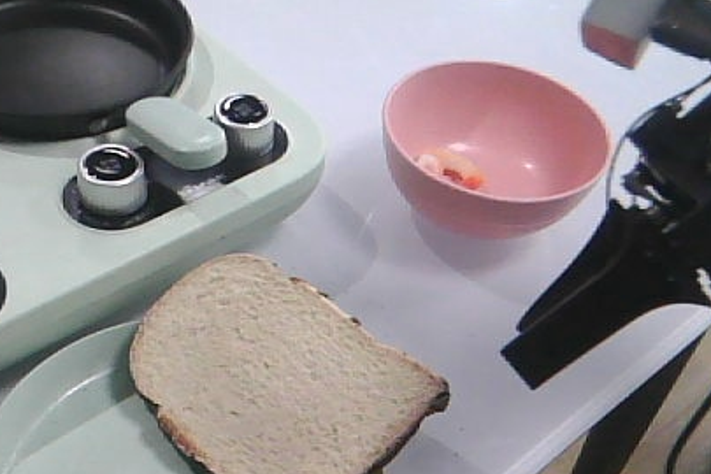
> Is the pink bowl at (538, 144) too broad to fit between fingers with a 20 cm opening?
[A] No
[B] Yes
A
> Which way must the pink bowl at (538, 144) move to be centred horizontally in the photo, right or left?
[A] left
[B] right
A
